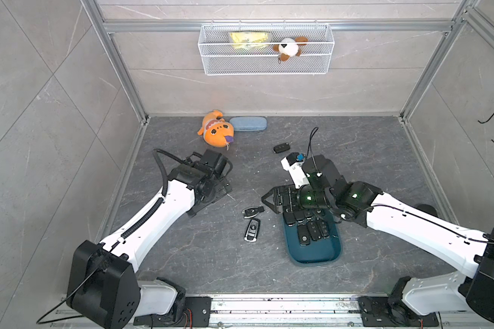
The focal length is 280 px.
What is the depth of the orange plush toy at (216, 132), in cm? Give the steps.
Physical size ≈ 11.8 cm
Edges: (207, 143), (226, 120)
Size in pixels = √((226 − 207)² + (143 − 120)²) = 30 px
Depth = focal length × physical size ÷ size in pixels = 280 × 11.8 ÷ 30 = 110.1 cm
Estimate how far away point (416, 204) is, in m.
0.957
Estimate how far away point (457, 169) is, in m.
0.974
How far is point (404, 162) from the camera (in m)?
1.076
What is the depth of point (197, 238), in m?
0.887
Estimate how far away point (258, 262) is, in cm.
83.7
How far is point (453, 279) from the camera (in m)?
0.521
